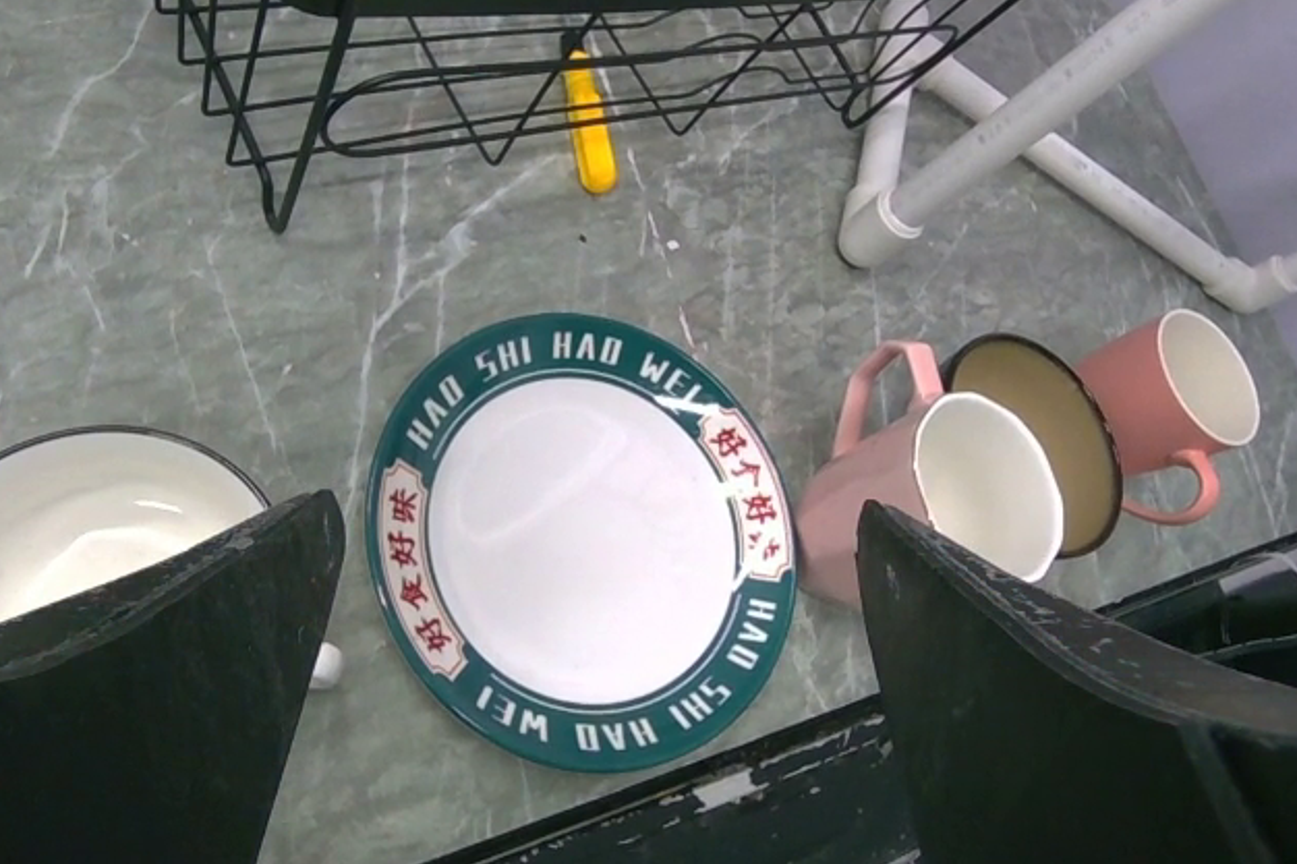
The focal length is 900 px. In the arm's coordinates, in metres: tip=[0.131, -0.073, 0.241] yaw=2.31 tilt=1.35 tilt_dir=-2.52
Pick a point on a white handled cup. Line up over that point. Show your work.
White handled cup: at (48, 533)
Spot straight below the gripper: (339, 691)
Offset right in the image ≈ -0.104 m
Offset up in the image ≈ 0.039 m
Image right, in the arm's axes = (cos(yaw), sin(yaw)) = (cos(2.31), sin(2.31)) = (-0.674, 0.739)
Image up, in the arm's axes = (-sin(yaw), cos(yaw)) = (-0.739, -0.674)
Move = offset right · image right + offset up · image up = -0.104 · (-0.674, 0.739) + 0.039 · (-0.739, -0.674) = (0.041, -0.103) m
New position = tip + move = (0.131, -0.073) + (0.041, -0.103) = (0.172, -0.176) m
Distance to move = √(0.041² + (-0.103)²) = 0.111 m
Lined up to begin with (within 0.02 m)? 0.111 ≥ 0.02, so no
